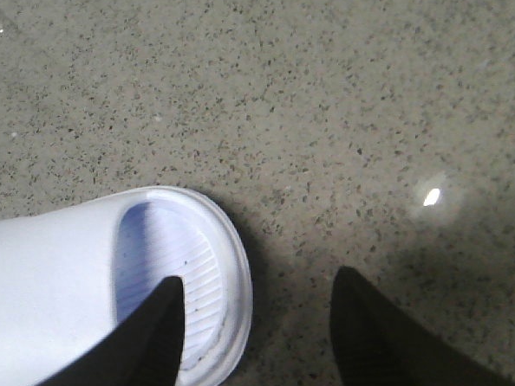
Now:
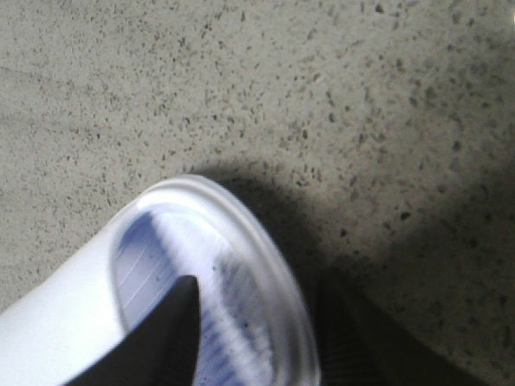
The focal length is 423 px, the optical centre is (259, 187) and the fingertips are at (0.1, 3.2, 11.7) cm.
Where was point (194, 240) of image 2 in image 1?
[178, 236]
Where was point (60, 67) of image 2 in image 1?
[100, 61]
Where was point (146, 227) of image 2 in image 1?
[137, 212]
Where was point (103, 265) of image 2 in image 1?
[107, 222]
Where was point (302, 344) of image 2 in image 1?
[241, 329]
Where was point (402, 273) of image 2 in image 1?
[309, 314]
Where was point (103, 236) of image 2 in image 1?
[109, 203]
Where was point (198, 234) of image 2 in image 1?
[184, 232]
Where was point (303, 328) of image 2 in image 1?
[247, 319]
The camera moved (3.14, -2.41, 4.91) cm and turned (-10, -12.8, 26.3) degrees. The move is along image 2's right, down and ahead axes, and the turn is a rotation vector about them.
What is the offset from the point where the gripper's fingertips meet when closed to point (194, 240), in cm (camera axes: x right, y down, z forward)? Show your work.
Same point in image 1: (178, 236)
Lens distortion: small
Without the rotation = (178, 236) rotated by (10, 12.8, -26.3) degrees = (284, 173)
Shift in x = 284 - 194 = 90 px
Pixels from centre = 284 - 259 = 25 px
Depth = (focal length × move right - pixels from centre × move ahead) / shift = (423 × 3.14 - 25 × 4.91) / 90 = (1328.22 - 122.75) / 90 = 1205.47 / 90 = 13.4 cm
Right of the camera = (x - centre x) × depth / focal length = (194 - 259) × 13.4 / 423 = -2.1 cm
Down from the camera = (y - centre y) × depth / focal length = (240 - 187) × 13.4 / 423 = 1.7 cm
From the fingertips = (right, down, depth) - fingertips = (-2.1, 1.7, 13.4) - (0.1, 3.2, 11.7) = (-2.2, -1.5, 1.7) cm
Between the fingers? no
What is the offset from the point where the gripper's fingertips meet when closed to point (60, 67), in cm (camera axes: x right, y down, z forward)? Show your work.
Same point in image 1: (100, 61)
Lens distortion: small
Without the rotation = (100, 61) rotated by (10, 12.8, -26.3) degrees = (139, 54)
Shift in x = 139 - 60 = 79 px
Pixels from centre = 139 - 259 = -120 px
Depth = (focal length × move right - pixels from centre × move ahead) / shift = (423 × 3.14 - (-120) × 4.91) / 79 = (1328.22 - (-589.2)) / 79 = 1917.42 / 79 = 24.3 cm
Right of the camera ≈ -11.3 cm
Down from the camera ≈ -6.8 cm
From the fingertips = (right, down, depth) - fingertips = (-11.3, -6.8, 24.3) - (0.1, 3.2, 11.7) = (-11.4, -10.0, 12.6) cm
Between the fingers? no
